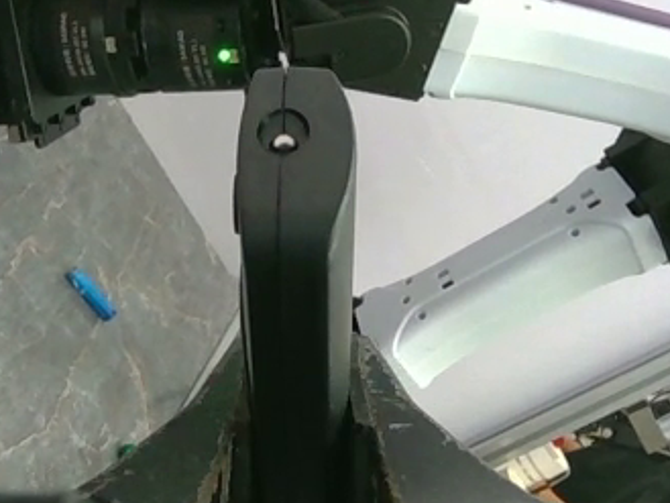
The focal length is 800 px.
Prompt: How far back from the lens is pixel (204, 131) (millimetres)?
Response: 814 mm

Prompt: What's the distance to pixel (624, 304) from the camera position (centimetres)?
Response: 85.7 cm

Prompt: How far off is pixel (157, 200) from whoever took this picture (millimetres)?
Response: 739 mm

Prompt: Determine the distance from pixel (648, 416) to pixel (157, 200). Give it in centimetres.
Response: 72.9 cm

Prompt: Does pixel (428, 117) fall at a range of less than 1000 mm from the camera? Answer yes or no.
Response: yes

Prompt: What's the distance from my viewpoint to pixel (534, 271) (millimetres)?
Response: 498 mm

